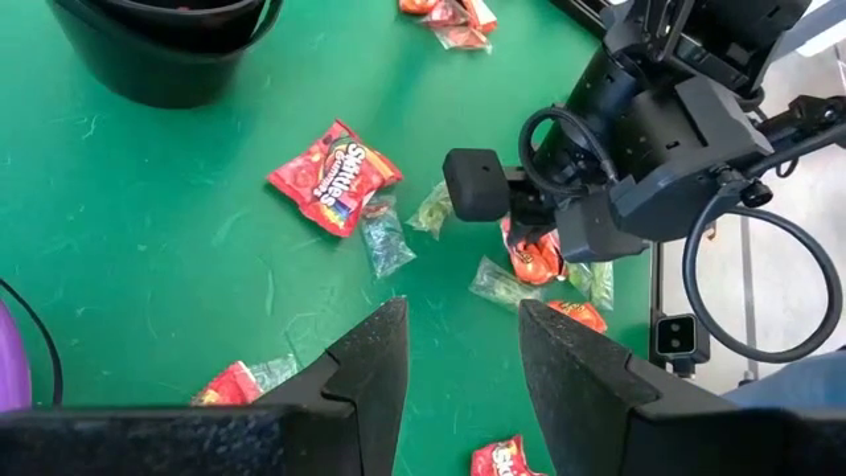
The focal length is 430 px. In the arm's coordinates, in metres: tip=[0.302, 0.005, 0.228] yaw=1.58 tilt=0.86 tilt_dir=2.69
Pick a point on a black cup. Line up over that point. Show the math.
Black cup: pixel (157, 48)
Spot straight below the gripper: (293, 383)
Offset right in the image ≈ -0.112 m
Offset up in the image ≈ 0.167 m
Image right, in the arm's axes = (cos(yaw), sin(yaw)) = (cos(1.58), sin(1.58)) = (-0.009, 1.000)
Image up, in the arm's axes = (-sin(yaw), cos(yaw)) = (-1.000, -0.009)
Move = offset right × image right + offset up × image up = -0.112 × (-0.009, 1.000) + 0.167 × (-1.000, -0.009) = (-0.166, -0.114) m
Goal = tip + move = (0.302, 0.005) + (-0.166, -0.114) = (0.136, -0.109) m
Length of the move = √((-0.166)² + (-0.114)²) = 0.201 m
Already lined up (within 0.02 m)? 0.201 ≥ 0.02, so no
